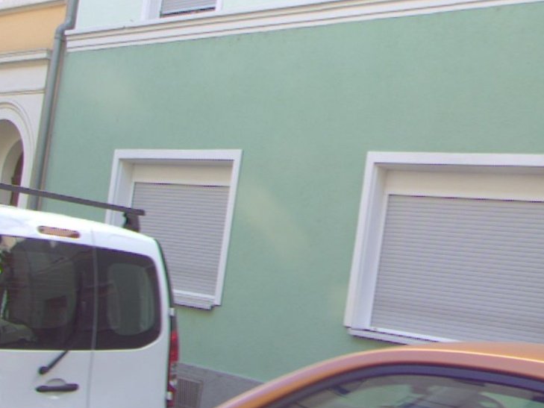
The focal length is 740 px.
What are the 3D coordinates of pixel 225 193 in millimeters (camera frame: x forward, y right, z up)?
(8640, -466, 97)

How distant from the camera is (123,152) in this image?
9647mm

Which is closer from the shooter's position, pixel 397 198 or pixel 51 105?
pixel 397 198

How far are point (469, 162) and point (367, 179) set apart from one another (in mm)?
1091

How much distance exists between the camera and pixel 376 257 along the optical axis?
701cm

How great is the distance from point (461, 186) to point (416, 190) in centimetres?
50

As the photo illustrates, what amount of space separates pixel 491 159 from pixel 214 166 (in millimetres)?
3583

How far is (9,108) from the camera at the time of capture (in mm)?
11611

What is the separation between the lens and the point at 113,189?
970 cm

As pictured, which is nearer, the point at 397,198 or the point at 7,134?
the point at 397,198

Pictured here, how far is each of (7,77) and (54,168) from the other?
5.96 feet

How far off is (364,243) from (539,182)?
1.75m

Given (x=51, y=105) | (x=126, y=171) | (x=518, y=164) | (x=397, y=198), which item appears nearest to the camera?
(x=518, y=164)

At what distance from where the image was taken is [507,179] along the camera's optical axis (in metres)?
6.19

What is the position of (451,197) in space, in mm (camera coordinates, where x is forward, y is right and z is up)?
(6538, 1619, 75)

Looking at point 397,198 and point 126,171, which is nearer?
point 397,198

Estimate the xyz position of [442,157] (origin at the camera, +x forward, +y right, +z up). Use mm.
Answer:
(6451, 1509, 410)

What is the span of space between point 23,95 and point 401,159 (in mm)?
6416

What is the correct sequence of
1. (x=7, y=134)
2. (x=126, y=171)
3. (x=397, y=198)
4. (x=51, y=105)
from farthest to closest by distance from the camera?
(x=7, y=134), (x=51, y=105), (x=126, y=171), (x=397, y=198)

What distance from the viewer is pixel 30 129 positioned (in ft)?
36.2

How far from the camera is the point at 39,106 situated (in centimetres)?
1106

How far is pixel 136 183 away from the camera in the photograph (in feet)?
31.9

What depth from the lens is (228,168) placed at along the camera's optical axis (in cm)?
864
